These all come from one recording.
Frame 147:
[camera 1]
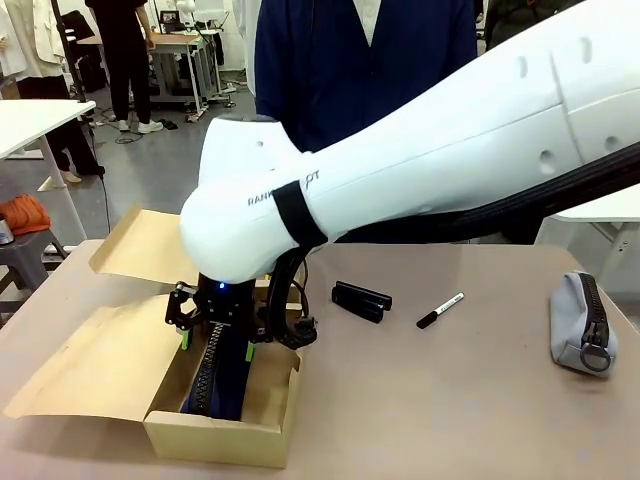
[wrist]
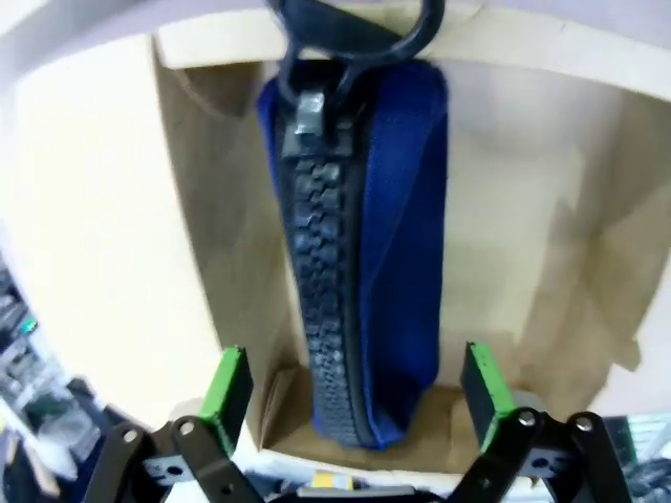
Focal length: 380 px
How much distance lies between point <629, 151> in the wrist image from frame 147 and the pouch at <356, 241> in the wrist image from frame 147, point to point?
about 13.7 cm
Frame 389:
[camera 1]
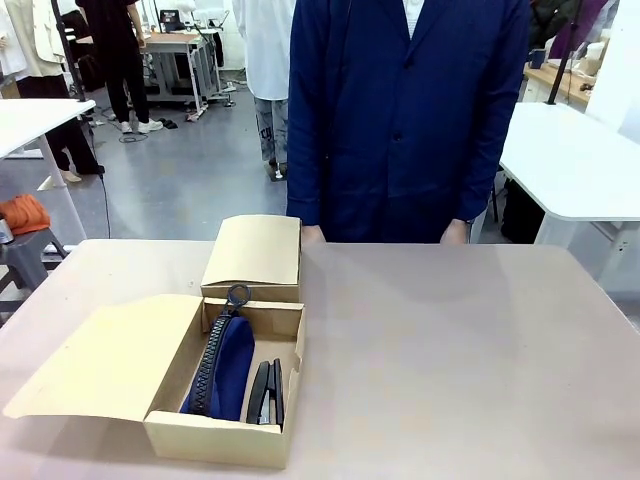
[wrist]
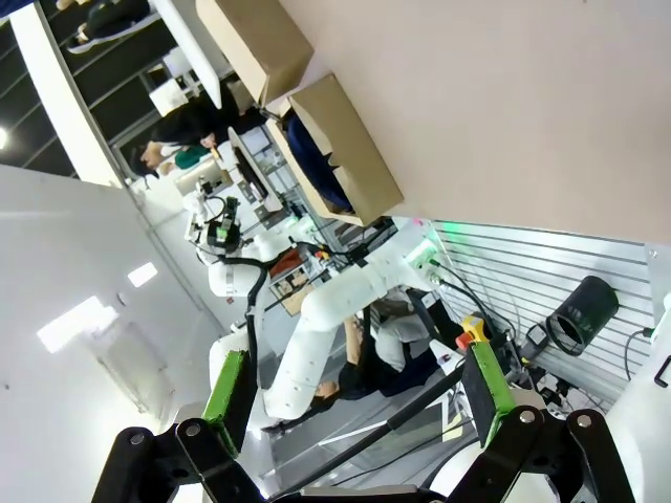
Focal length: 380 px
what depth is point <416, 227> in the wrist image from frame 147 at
about 17.9 cm
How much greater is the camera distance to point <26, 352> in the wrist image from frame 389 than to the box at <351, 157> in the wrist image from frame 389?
about 110.9 cm
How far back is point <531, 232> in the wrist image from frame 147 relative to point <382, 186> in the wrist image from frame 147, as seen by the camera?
about 8.2 cm
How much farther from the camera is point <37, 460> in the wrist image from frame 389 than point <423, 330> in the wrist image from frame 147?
106.8 cm
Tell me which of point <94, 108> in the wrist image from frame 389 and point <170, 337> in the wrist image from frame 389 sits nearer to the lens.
point <170, 337> in the wrist image from frame 389
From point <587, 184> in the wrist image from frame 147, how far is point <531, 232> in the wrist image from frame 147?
about 4.2 cm
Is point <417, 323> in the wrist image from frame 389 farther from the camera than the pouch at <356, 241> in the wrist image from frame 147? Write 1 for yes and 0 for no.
1
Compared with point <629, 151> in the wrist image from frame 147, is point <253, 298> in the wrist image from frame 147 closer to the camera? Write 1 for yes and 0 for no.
0
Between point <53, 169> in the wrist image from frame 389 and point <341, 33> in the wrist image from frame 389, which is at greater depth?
point <53, 169> in the wrist image from frame 389
